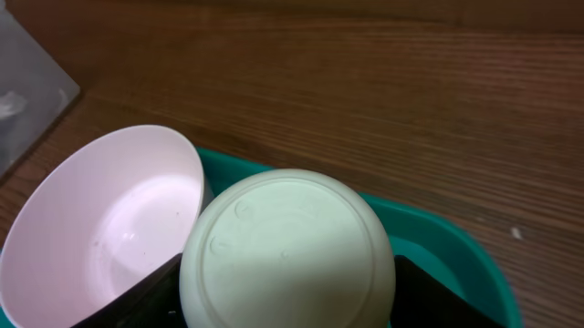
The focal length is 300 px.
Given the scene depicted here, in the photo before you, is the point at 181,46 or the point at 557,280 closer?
the point at 557,280

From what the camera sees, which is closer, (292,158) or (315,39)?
(292,158)

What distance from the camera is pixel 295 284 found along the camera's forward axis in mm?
70

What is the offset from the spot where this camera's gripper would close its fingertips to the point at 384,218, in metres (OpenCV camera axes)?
(0.053, -0.004, 0.070)

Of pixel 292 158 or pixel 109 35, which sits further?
pixel 109 35

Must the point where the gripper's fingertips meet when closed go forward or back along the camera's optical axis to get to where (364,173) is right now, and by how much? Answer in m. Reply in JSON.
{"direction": "forward", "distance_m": 0.100}

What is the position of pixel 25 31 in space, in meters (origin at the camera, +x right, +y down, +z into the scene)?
(-0.233, -0.116, 0.259)

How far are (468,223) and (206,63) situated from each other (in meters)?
0.267

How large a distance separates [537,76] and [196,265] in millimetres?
253

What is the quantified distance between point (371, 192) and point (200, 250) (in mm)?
134

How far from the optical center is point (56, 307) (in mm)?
150

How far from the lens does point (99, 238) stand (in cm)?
19.4

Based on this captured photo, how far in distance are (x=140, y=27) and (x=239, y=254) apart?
39.7 centimetres

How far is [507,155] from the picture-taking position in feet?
0.591

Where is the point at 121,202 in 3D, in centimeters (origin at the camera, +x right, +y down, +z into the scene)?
(-11.7, 2.8, 20.6)

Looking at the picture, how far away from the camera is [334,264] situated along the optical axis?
0.237 ft

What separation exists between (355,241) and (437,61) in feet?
0.700

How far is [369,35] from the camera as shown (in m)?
0.268

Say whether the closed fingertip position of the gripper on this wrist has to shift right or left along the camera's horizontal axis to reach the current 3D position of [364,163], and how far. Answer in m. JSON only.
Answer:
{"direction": "right", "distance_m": 0.051}

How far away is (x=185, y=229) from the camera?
0.189m

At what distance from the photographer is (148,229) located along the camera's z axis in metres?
0.195

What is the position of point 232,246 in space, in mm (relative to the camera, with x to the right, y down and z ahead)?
(-15, 22, 76)

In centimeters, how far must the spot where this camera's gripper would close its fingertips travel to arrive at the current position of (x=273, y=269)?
2.4

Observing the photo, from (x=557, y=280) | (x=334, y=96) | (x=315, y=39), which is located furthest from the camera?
(x=315, y=39)

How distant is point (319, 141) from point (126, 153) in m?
0.134

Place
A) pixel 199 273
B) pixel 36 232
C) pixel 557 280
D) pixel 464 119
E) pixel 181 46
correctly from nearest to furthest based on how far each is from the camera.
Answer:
1. pixel 199 273
2. pixel 557 280
3. pixel 36 232
4. pixel 464 119
5. pixel 181 46

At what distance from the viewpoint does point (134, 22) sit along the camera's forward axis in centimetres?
38.6
